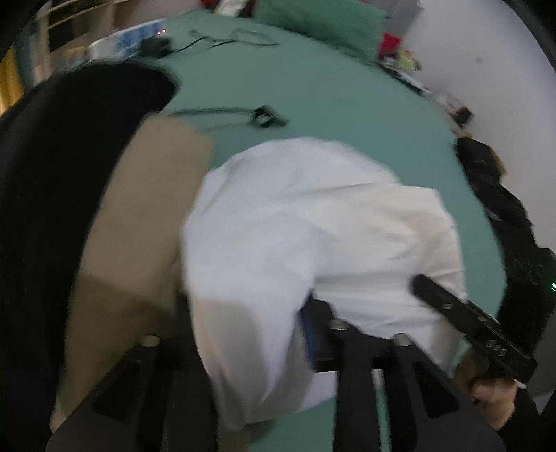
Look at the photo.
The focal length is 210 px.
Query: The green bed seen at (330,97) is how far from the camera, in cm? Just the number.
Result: 34.0
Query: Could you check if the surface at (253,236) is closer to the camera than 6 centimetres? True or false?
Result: false
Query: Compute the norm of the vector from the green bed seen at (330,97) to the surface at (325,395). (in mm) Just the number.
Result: 428
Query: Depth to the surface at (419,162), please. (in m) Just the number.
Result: 0.351
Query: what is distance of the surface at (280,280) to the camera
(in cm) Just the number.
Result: 11.0
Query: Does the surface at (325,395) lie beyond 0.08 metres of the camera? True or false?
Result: true
